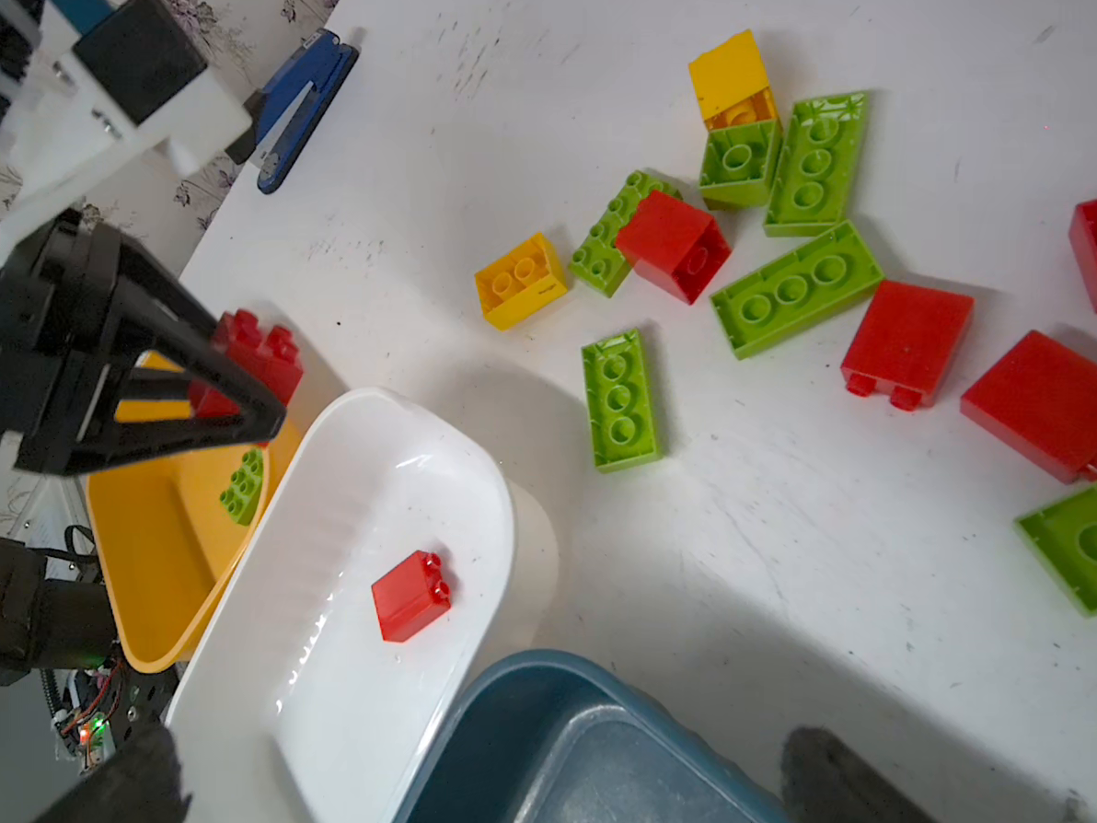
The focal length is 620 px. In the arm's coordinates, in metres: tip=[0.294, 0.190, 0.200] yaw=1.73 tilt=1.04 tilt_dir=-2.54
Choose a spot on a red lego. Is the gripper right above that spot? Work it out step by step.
Red lego: pixel (1050, 399)
Spot straight below the gripper: (759, 724)
Error right in the image ≈ 0.112 m
Error up in the image ≈ 0.092 m
Image right, in the arm's axes = (cos(yaw), sin(yaw)) = (cos(1.73), sin(1.73)) = (-0.159, 0.987)
Image up, in the arm's axes = (-sin(yaw), cos(yaw)) = (-0.987, -0.159)
Move = error right × image right + error up × image up = 0.112 × (-0.159, 0.987) + 0.092 × (-0.987, -0.159) = (-0.109, 0.096) m
New position = tip + move = (0.294, 0.190) + (-0.109, 0.096) = (0.185, 0.286) m
Distance to move = √((-0.109)² + 0.096²) = 0.145 m
Lined up (within 0.02 m)? 0.145 ≥ 0.02, so no
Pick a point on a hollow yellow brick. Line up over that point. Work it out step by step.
Hollow yellow brick: pixel (732, 81)
Spot straight below the gripper: (759, 724)
Error right in the image ≈ 0.043 m (as if seen from straight overhead; perspective puts the point's pixel left of the landing spot)
Error up in the image ≈ 0.264 m
Image right, in the arm's axes = (cos(yaw), sin(yaw)) = (cos(1.73), sin(1.73)) = (-0.159, 0.987)
Image up, in the arm's axes = (-sin(yaw), cos(yaw)) = (-0.987, -0.159)
Move = error right × image right + error up × image up = 0.043 × (-0.159, 0.987) + 0.264 × (-0.987, -0.159) = (-0.267, 0.000) m
New position = tip + move = (0.294, 0.190) + (-0.267, 0.000) = (0.027, 0.190) m
Distance to move = √((-0.267)² + 0.000²) = 0.267 m
Lined up to begin with (within 0.02 m)? 0.267 ≥ 0.02, so no
